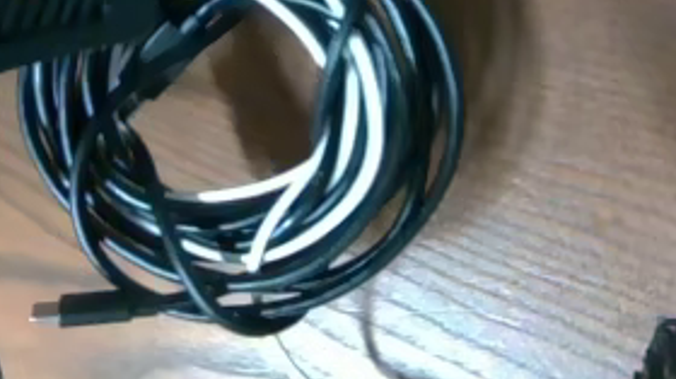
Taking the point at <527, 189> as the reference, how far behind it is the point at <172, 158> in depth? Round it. approx. 0.05 metres
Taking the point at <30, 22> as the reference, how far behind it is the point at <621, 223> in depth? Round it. approx. 0.04 metres
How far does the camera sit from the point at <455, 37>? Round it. approx. 0.24 metres
